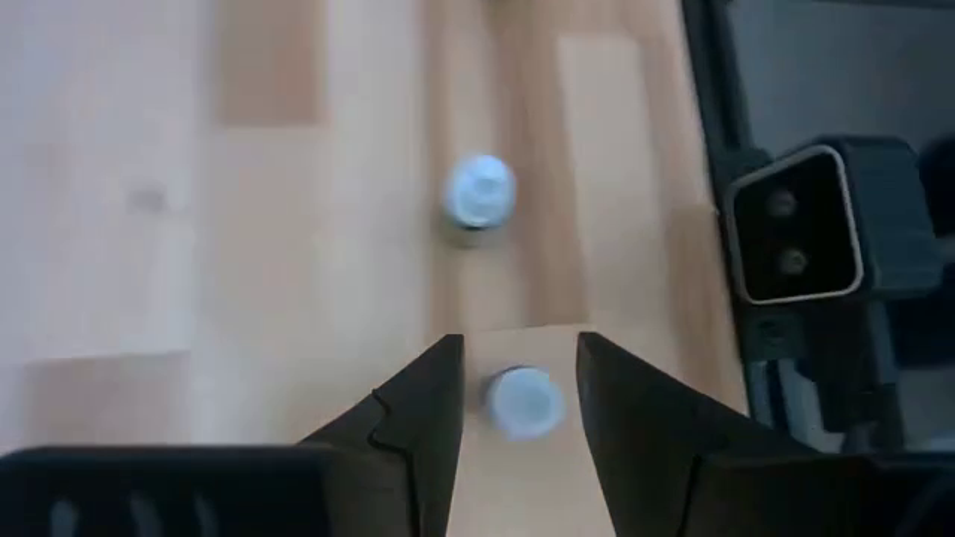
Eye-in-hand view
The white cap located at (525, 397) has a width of 2 cm.
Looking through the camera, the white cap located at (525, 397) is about 12 cm away.
